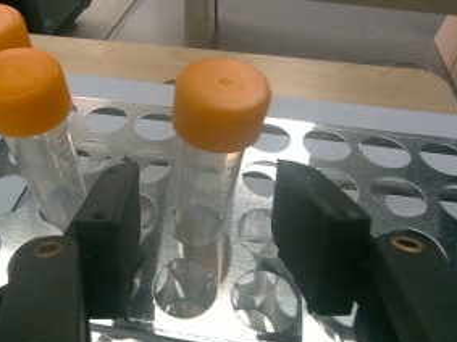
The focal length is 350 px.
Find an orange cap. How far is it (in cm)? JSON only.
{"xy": [16, 81], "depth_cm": 7.7}
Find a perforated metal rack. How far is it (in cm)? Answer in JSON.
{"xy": [222, 329], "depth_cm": 9.2}
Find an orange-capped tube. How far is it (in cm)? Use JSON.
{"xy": [222, 100], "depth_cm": 7.0}
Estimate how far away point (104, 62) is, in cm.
35.9
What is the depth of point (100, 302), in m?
0.078
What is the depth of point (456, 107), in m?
0.312
